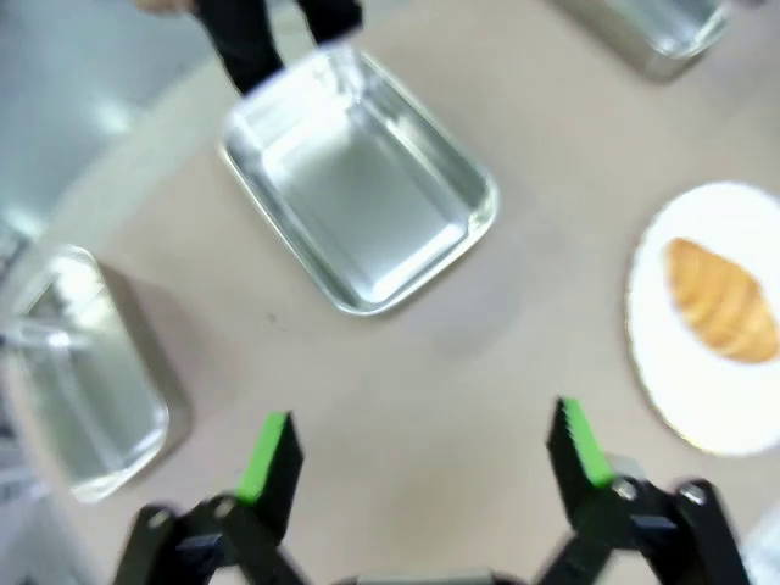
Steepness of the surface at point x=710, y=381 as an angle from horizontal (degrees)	4°
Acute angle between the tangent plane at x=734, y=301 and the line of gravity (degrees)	78°
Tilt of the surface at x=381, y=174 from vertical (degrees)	89°
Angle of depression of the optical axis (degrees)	80°
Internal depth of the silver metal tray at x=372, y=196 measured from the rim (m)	0.051 m
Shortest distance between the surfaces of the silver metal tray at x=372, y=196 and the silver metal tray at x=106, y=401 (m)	0.131 m
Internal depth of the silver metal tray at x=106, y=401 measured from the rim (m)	0.052 m
